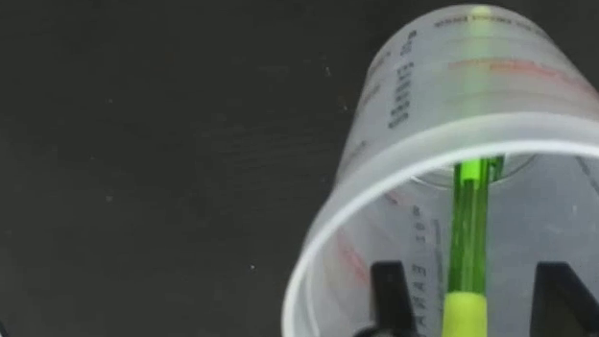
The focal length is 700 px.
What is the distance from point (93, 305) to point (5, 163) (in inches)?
2.71

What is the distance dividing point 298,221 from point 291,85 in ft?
0.18

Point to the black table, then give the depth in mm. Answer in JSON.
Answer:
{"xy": [105, 219], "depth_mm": 268}

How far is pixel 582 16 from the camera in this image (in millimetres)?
213

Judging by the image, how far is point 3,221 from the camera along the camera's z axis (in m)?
0.27

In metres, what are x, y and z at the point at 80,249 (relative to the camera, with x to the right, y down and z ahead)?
(-0.085, 0.032, 0.276)

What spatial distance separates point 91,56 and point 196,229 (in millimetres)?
72

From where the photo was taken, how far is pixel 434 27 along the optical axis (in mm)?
197

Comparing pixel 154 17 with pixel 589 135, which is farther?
pixel 154 17

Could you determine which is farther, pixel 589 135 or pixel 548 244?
pixel 548 244

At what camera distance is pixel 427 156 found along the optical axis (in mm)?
121

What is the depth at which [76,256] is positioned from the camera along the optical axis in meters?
0.28

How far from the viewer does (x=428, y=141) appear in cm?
12.5

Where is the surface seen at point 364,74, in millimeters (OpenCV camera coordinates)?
(21, -30, 229)

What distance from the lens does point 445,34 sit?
18.6cm

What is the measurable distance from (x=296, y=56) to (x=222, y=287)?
0.335ft

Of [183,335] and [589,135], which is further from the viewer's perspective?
[183,335]

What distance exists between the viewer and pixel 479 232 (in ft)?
0.57
